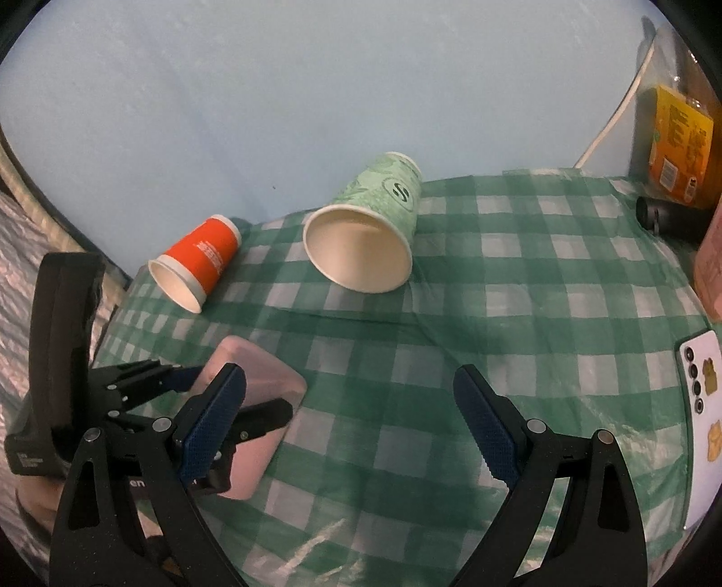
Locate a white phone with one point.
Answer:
(704, 375)

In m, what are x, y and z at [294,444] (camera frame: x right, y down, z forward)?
(-0.041, 0.109, 0.179)

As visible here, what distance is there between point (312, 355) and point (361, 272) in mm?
82

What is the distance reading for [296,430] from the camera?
185 millimetres

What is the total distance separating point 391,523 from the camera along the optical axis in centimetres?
12.6

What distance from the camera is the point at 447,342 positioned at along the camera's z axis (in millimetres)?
187

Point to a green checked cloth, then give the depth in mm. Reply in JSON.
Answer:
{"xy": [542, 316], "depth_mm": 168}

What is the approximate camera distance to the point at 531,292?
18.3 cm

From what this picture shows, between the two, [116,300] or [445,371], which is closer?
[445,371]

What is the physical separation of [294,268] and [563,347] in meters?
0.26

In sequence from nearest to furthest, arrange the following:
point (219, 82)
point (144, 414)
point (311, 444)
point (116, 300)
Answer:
point (311, 444), point (219, 82), point (144, 414), point (116, 300)

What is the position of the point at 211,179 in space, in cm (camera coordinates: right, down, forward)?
(-19.0, -15.5, 32.4)

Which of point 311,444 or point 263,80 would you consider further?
point 263,80

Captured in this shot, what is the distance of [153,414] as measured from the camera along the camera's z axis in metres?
0.23

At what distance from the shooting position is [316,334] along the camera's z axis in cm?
23.2

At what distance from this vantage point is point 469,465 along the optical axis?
0.437ft

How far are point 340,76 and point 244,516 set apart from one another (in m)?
0.39

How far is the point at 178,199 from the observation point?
1.164 feet

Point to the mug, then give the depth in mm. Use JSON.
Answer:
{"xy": [259, 370], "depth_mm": 163}

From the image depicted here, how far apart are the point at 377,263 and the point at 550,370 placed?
165mm
